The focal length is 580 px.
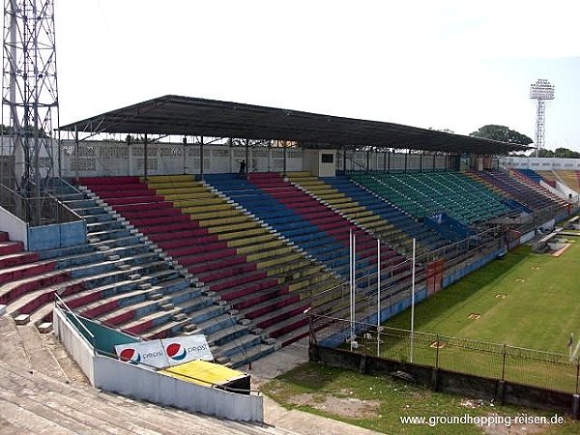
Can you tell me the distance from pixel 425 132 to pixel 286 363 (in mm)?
21727

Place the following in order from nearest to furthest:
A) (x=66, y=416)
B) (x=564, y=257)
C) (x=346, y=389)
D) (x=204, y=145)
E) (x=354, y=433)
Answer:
(x=66, y=416)
(x=354, y=433)
(x=346, y=389)
(x=204, y=145)
(x=564, y=257)

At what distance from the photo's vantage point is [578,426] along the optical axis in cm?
1195

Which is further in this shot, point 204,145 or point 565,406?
point 204,145

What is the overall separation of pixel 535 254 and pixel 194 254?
22.7 meters

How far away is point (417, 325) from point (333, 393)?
693cm

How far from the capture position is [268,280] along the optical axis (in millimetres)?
20656

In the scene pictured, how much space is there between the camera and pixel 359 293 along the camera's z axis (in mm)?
22281

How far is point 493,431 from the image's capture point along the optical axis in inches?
464

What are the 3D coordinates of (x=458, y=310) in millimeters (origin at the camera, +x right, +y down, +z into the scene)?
(6345, 3509, 21656)

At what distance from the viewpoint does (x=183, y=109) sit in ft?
65.2

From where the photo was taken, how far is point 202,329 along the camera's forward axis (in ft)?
53.2

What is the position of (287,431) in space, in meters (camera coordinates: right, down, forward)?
(-0.04, 3.99, 10.72)

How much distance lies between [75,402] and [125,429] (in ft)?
4.37

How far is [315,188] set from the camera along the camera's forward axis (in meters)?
32.8

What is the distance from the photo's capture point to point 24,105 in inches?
674

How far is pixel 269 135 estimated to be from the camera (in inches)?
1144

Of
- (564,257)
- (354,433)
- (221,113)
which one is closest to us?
(354,433)

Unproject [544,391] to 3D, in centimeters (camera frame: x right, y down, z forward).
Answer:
(562, 383, 1271)

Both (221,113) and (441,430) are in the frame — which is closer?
(441,430)

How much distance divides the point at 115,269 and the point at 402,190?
26095mm

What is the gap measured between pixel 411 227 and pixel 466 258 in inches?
192

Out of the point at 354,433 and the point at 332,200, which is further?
the point at 332,200
